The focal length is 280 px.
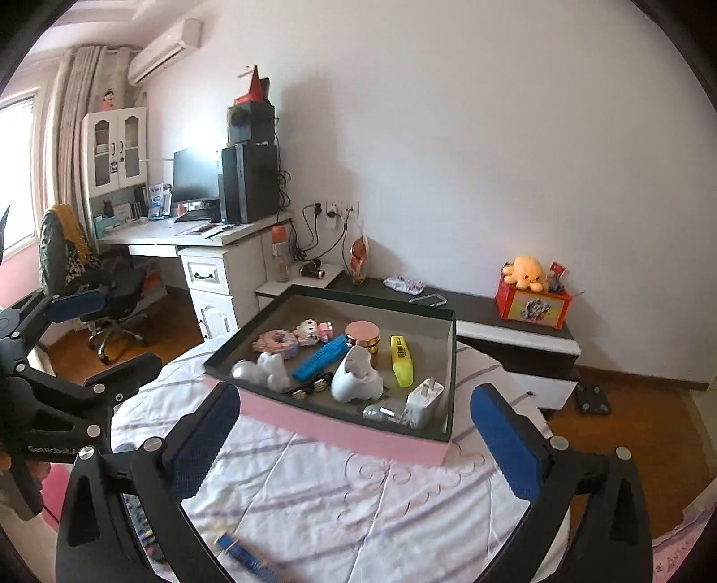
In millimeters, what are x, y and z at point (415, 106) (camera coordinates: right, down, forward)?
(277, -887, 967)

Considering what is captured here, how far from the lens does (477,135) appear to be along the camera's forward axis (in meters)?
0.942

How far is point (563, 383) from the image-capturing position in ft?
2.968

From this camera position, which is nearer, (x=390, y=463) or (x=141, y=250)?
(x=390, y=463)

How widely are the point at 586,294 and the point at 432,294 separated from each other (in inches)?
34.05

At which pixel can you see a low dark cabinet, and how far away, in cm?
(492, 314), 110.7 cm

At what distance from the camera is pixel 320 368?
1.173 ft

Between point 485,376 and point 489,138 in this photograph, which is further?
point 489,138

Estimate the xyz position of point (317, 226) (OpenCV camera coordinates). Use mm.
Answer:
(-179, -411, 1370)

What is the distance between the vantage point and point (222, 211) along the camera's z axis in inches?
44.28

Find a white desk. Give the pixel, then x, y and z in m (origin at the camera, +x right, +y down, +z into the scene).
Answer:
[193, 238], at (-0.670, -0.286, 0.999)

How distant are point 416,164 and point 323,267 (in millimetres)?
686

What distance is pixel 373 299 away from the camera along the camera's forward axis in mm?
436

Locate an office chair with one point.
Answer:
[90,277]

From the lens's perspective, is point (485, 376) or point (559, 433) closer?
point (485, 376)

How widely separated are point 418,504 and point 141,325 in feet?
7.239

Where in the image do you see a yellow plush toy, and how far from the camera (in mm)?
(524, 271), 971 mm

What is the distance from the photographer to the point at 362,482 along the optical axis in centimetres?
22.5

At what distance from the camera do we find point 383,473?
23.3 centimetres

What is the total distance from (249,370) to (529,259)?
111.7 cm

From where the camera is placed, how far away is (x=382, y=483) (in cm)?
22.5
